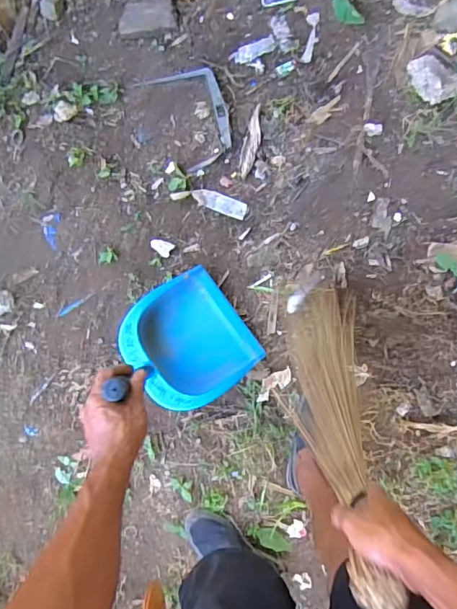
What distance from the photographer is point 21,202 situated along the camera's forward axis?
3.905 ft

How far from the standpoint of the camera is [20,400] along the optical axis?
3.924 ft

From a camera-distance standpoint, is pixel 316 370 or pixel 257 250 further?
pixel 257 250

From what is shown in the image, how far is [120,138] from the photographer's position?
1240 millimetres

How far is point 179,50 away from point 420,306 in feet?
2.903

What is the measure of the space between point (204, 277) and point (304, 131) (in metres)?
0.448

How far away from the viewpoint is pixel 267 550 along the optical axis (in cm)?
117.4

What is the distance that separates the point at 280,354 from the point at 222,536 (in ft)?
1.512

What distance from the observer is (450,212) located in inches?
45.37

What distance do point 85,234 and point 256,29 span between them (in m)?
0.676

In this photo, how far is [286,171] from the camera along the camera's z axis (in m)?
1.199

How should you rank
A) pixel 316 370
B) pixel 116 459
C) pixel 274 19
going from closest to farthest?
pixel 116 459, pixel 316 370, pixel 274 19

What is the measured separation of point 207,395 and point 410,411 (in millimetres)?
504

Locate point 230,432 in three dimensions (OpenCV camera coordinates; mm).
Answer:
(5, 323, 1202)

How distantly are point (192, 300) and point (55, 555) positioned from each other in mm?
782

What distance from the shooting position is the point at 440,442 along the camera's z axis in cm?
115.5

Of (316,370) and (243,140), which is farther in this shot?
(243,140)

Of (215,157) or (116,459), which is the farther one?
(215,157)

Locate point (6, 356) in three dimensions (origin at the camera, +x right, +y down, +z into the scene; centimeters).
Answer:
(-56.2, 13.1, 120.0)

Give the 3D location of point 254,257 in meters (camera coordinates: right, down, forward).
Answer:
(0.067, -0.120, 1.208)

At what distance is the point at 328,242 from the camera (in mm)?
1184

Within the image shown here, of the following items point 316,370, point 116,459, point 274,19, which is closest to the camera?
point 116,459

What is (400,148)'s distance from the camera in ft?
3.768
